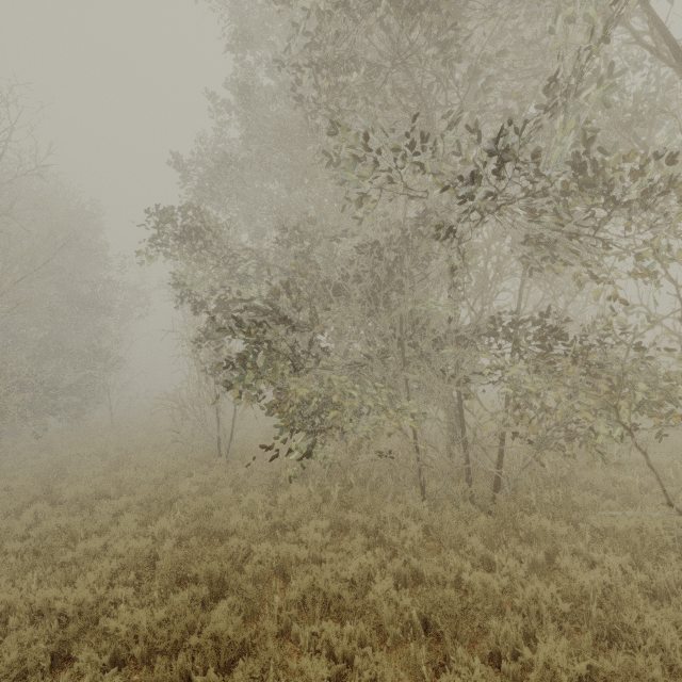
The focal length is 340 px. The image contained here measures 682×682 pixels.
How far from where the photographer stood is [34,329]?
17.1 metres

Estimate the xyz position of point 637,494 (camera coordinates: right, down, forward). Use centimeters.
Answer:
(551, 286, 633)

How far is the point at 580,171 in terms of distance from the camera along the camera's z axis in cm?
443

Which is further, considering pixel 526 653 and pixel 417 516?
pixel 417 516

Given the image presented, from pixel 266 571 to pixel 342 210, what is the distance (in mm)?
6143

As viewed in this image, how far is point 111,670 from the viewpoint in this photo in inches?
157

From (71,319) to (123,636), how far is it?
19.6 metres

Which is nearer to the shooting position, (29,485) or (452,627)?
(452,627)

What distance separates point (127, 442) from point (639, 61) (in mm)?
21459

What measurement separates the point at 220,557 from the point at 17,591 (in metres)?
3.06

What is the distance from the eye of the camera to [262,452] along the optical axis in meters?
13.3

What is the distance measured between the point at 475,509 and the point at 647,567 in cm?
259

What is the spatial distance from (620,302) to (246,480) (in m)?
8.88

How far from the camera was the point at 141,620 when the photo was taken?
13.9 ft

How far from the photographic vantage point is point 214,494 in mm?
9000

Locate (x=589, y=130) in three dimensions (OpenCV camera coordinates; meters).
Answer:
(2.91, -2.47, 3.99)

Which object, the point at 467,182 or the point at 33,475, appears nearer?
the point at 467,182

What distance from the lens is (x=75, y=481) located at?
11.4 meters

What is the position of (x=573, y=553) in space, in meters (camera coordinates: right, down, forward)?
(3.70, 3.38, 5.42)

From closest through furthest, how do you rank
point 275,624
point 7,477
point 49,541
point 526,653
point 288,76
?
point 526,653, point 275,624, point 49,541, point 288,76, point 7,477

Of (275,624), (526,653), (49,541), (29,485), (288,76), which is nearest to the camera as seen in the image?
(526,653)

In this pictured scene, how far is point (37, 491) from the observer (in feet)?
32.3

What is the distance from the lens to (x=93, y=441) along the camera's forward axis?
1653 cm
